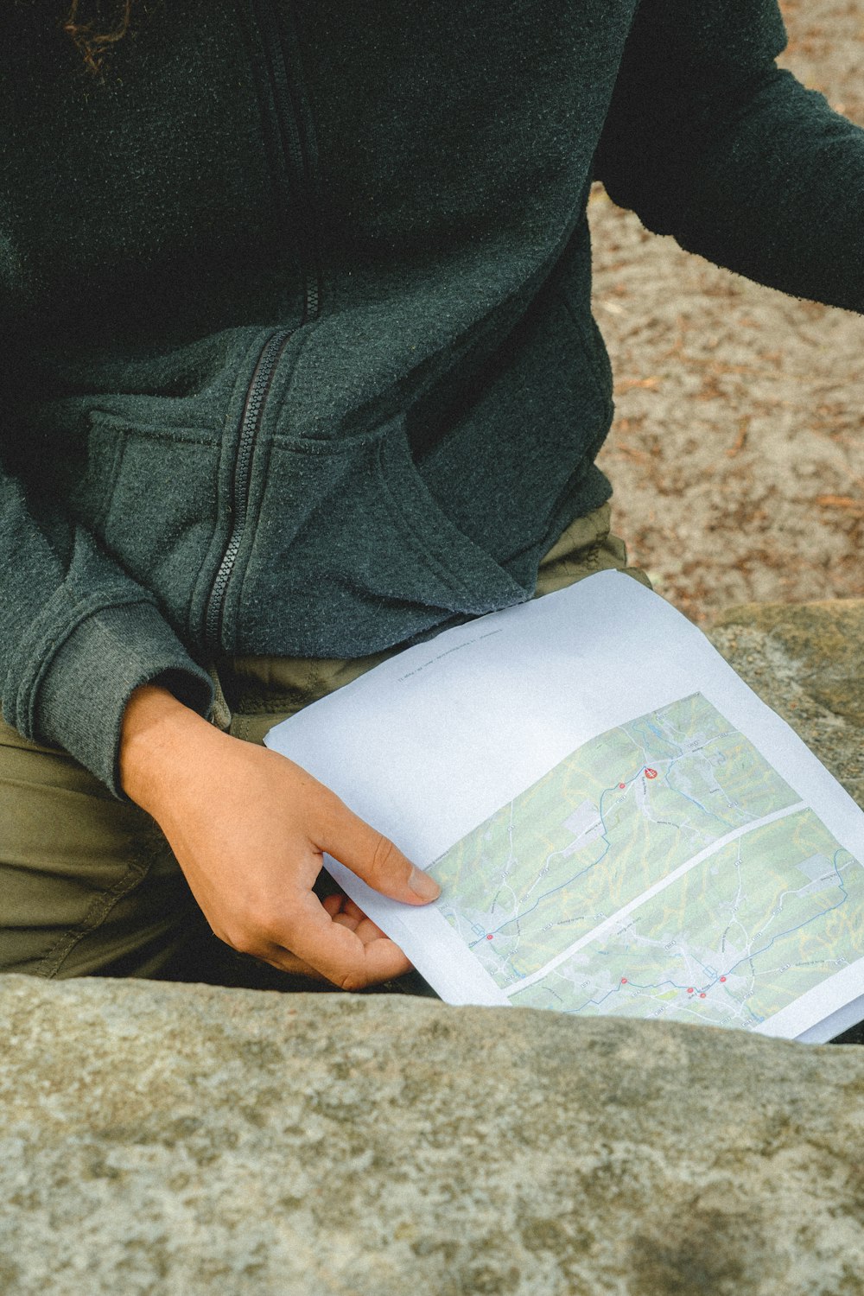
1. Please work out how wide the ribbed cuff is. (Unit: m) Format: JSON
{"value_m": 0.089}
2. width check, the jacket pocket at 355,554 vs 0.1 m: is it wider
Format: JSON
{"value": true}
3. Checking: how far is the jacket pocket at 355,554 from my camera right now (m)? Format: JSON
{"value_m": 0.797}
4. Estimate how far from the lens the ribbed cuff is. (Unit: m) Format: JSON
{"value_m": 0.733}
